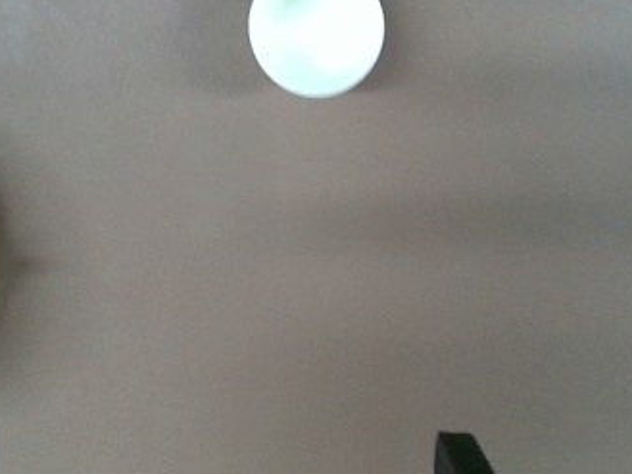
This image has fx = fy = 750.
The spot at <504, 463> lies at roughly 59 cm from the camera.
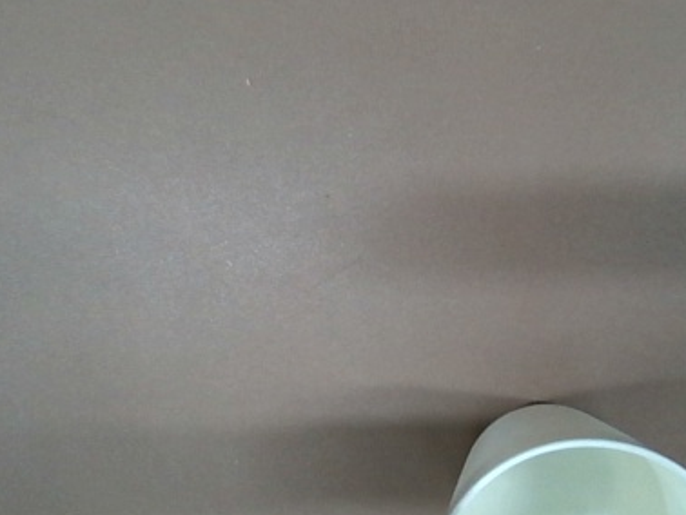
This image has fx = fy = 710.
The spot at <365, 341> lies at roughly 25 cm from the camera.
